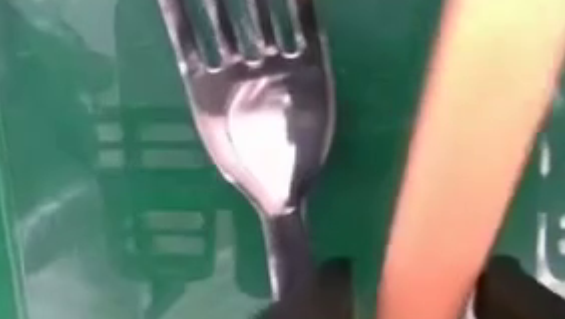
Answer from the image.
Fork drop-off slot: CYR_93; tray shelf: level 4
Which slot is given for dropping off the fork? The fork's drop-off slot is CYR_93.
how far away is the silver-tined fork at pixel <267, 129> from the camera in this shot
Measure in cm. The camera is separated from the silver-tined fork at pixel <267, 129> by 9.3 centimeters.
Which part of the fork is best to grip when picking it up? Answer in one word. Handle
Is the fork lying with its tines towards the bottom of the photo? No, the fork's tines are towards the top of the photo.
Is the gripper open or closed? The gripper looks at least partly open, as its dark tips are apart.
